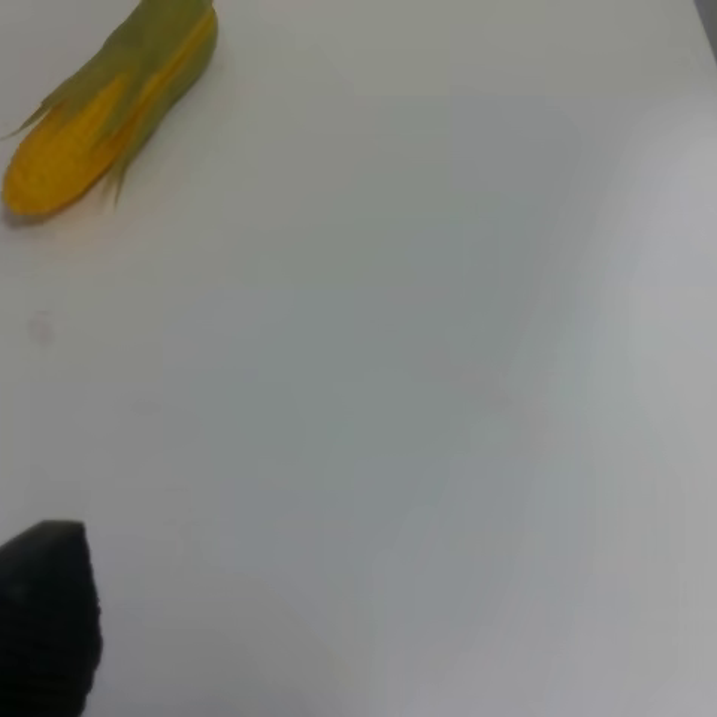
delta to the corn cob (gripper frame): 16.8 cm to the left, 0.9 cm up, 39.7 cm forward.
